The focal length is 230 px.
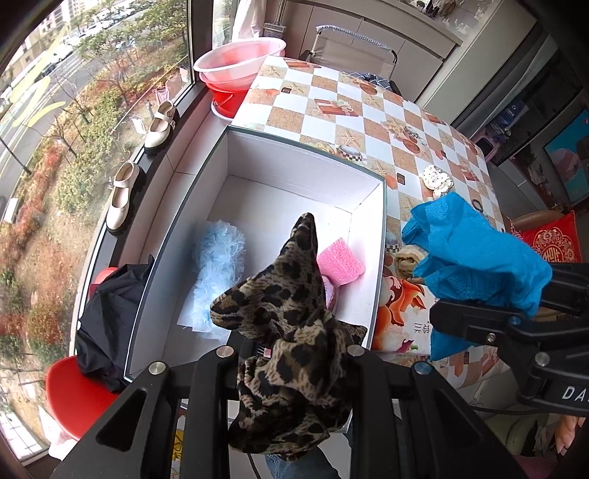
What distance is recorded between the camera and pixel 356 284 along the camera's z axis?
247mm

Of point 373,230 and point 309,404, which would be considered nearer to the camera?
point 309,404

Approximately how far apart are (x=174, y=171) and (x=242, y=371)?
3.424 feet

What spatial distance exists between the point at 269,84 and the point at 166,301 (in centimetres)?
48.0

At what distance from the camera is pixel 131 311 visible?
1.210ft

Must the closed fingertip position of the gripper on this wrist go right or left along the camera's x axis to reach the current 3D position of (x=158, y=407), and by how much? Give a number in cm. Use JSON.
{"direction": "left", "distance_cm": 4.0}

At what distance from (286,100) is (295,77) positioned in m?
0.115

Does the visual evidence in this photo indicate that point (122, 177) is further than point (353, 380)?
Yes

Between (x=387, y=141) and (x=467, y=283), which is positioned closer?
(x=467, y=283)

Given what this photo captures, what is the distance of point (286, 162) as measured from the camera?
271mm

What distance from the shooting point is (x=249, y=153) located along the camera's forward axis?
26.6cm

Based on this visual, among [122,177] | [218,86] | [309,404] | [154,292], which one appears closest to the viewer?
[309,404]

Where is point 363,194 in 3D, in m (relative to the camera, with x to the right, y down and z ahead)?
(0.102, -0.078, 0.289)

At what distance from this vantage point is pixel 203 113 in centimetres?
96.2

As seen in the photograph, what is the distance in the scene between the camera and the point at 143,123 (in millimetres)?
1435

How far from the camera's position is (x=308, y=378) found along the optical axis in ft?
0.200

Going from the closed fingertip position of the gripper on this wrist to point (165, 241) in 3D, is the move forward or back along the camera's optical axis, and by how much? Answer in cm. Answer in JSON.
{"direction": "forward", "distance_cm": 4.7}

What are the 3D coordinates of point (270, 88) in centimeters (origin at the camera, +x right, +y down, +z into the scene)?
(-4.1, -35.8, 40.1)

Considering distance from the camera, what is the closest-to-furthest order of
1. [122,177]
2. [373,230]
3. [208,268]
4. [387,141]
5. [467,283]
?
[467,283], [208,268], [373,230], [387,141], [122,177]

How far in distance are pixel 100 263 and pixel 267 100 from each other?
688 mm

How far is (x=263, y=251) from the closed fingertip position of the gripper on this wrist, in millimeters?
168

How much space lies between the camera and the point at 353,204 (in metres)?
0.317

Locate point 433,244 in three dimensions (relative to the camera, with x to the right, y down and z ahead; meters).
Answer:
(0.074, -0.003, 0.098)

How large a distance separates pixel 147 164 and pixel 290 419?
0.904 metres

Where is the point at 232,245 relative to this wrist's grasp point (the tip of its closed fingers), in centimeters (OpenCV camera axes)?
(-6.0, -4.1, 10.5)

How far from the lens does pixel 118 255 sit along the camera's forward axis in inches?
23.57

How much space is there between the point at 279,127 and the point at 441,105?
1433mm
